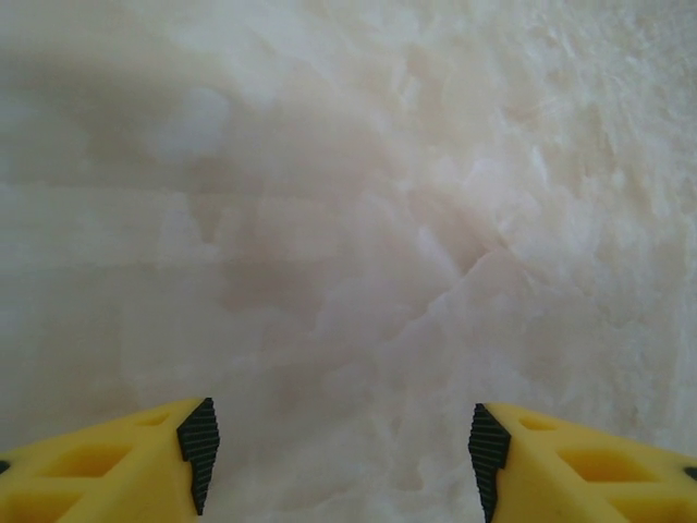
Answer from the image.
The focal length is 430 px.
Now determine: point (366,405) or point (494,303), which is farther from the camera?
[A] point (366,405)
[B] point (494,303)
B
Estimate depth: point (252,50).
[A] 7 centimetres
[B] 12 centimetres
B
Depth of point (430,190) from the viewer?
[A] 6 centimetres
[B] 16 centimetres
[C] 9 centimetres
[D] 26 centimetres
B
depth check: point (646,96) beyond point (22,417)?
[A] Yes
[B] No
A
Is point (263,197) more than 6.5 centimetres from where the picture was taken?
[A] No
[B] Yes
B
